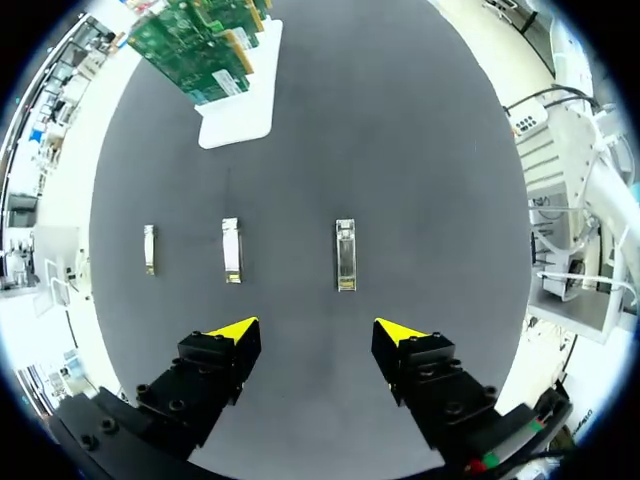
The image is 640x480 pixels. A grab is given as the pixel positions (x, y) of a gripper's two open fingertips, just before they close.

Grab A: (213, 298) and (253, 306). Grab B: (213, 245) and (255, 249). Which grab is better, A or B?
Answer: B

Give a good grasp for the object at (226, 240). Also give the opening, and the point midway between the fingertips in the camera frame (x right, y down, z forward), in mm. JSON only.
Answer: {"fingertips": [[217, 250], [251, 251]], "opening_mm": 36, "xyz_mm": [-79, 6, 176]}

